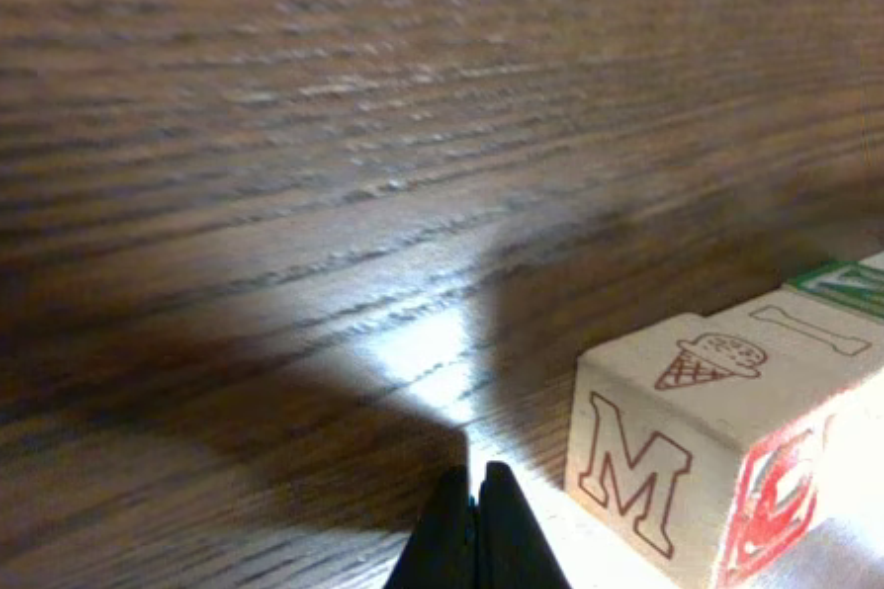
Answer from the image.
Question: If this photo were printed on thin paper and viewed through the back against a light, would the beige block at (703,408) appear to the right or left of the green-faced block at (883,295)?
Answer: right

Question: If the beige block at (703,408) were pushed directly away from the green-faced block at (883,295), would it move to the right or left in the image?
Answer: left

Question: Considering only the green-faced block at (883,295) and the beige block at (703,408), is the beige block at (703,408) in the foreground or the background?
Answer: the foreground

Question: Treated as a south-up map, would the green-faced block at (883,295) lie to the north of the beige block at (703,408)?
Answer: no

